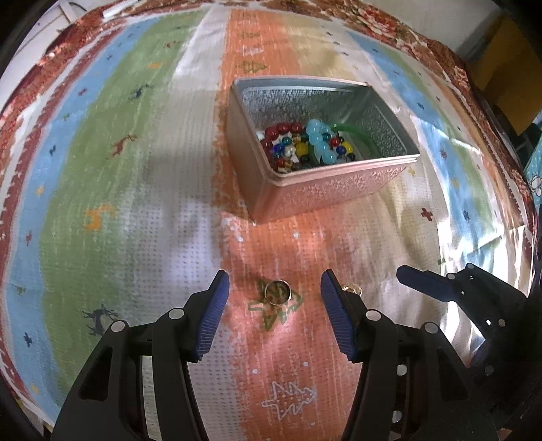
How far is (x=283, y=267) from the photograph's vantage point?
156mm

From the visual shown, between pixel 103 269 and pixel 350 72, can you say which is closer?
pixel 103 269

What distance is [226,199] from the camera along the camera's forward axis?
6.41 inches

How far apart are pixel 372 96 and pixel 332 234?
14.4 cm

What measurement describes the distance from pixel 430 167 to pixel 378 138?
129 mm

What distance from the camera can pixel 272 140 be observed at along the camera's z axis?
184 millimetres

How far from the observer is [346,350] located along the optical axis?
0.226ft

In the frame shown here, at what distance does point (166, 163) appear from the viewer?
160mm

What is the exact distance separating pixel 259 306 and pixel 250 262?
0.110ft

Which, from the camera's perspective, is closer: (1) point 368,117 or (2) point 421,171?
(1) point 368,117

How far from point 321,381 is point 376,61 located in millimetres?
565

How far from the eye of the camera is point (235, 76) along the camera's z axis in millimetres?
215

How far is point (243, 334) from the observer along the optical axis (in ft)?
0.439

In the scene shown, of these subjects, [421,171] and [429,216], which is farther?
[421,171]

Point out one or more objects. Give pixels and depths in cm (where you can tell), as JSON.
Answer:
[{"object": "gold ring", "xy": [278, 292]}, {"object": "pink embossed tin box", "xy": [325, 190], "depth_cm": 13.8}]

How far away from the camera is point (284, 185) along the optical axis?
0.108m

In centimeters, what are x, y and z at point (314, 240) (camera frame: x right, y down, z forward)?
(3.2, 1.3, 16.8)

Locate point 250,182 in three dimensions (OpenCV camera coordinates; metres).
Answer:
(-0.016, -0.028, 0.138)
